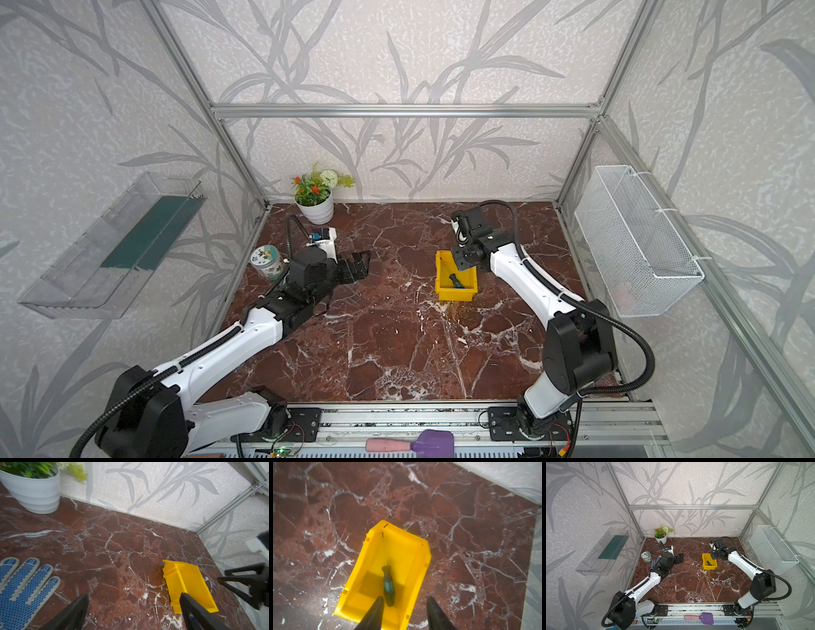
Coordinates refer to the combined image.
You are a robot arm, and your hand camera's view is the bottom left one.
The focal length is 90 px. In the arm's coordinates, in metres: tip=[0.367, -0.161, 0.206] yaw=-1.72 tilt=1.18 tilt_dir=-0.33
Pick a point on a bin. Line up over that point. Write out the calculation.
Bin: pixel (189, 578)
Spot straight below the gripper: (101, 617)
Gap right in the picture ≈ 0.320 m
Gap up in the picture ≈ 0.125 m
Picture right, in the arm's axes = (cos(yaw), sin(yaw)) = (cos(-1.72), sin(-1.72)) = (-0.149, -0.989)
Picture up, in the arm's axes = (-sin(yaw), cos(yaw)) = (0.989, -0.149)
Move = gap right · picture right + gap up · picture up = 0.320 · (-0.149, -0.989) + 0.125 · (0.989, -0.149) = (0.076, -0.335) m
Target = tip + move = (0.367, -0.161) + (0.076, -0.335) = (0.443, -0.496) m
Distance to move = √(0.076² + (-0.335)²) = 0.344 m
Lined up before the move (within 0.02 m)? 0.344 ≥ 0.02, so no
